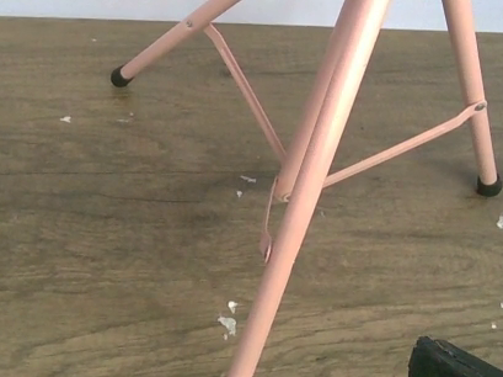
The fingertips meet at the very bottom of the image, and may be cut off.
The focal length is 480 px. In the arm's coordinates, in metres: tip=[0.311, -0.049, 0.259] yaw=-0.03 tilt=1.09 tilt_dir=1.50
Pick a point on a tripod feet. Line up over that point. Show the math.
Tripod feet: pixel (487, 190)
Going straight down, the gripper lands: below the picture
Gap right in the picture ≈ 0.297 m
Gap up in the picture ≈ 0.237 m
Picture right, in the arm's axes = (cos(yaw), sin(yaw)) = (cos(-0.03), sin(-0.03)) = (1.000, -0.030)
Picture up, in the arm's axes = (-sin(yaw), cos(yaw)) = (0.030, 1.000)
Move = gap right × picture right + gap up × picture up = 0.297 × (1.000, -0.030) + 0.237 × (0.030, 1.000) = (0.304, 0.228) m
New position = tip + move = (0.311, -0.049) + (0.304, 0.228) = (0.615, 0.179) m
Length of the move = √(0.304² + 0.228²) = 0.380 m
Already lined up (within 0.02 m)? 0.380 ≥ 0.02, so no
